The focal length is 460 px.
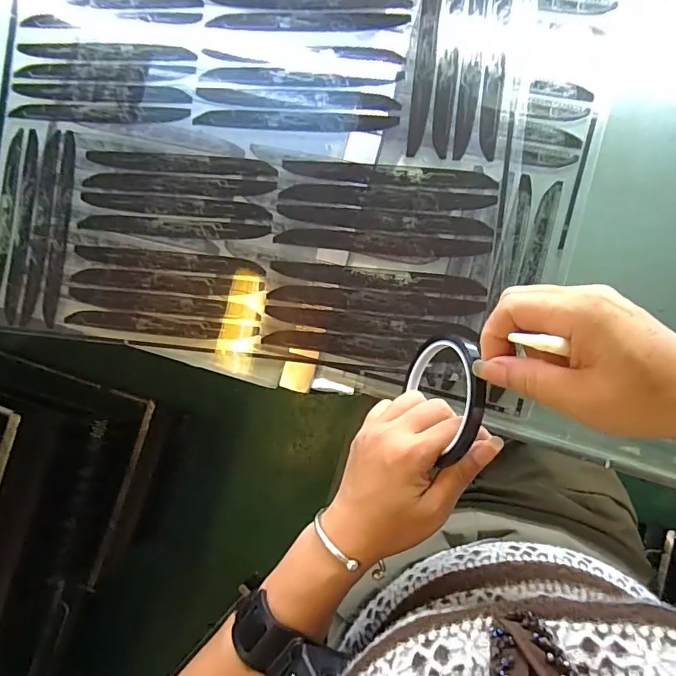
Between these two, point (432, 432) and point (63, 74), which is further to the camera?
point (63, 74)

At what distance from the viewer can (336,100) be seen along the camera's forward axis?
46.0 cm

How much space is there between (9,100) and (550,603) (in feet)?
2.180

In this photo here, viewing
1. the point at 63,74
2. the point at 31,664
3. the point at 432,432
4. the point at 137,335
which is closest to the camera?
the point at 432,432

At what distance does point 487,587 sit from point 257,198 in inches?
15.38

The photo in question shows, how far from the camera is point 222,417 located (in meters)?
1.330

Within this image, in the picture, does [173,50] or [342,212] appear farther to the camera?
[173,50]

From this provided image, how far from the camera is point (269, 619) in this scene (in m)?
0.289

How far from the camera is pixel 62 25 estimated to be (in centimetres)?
55.7

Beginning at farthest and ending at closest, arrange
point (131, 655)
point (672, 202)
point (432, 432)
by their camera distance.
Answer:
point (131, 655)
point (672, 202)
point (432, 432)

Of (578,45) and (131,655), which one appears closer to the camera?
(578,45)

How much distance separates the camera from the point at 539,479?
481mm

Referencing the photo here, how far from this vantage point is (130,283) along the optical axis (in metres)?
0.486

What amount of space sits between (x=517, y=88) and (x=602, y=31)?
0.084 m

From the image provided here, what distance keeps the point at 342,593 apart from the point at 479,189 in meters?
0.350

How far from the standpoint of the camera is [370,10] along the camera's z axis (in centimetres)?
46.5

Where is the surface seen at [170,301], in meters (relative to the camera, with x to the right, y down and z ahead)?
(-0.159, -0.031, 0.472)

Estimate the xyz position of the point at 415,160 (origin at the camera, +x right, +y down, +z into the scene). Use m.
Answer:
(0.074, -0.159, 0.438)

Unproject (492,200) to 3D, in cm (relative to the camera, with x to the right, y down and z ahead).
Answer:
(14.0, -12.0, 41.7)

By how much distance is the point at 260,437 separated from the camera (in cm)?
139.8

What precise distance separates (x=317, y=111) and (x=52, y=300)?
0.321 meters

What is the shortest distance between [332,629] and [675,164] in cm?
50.6

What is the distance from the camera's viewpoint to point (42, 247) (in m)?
0.508
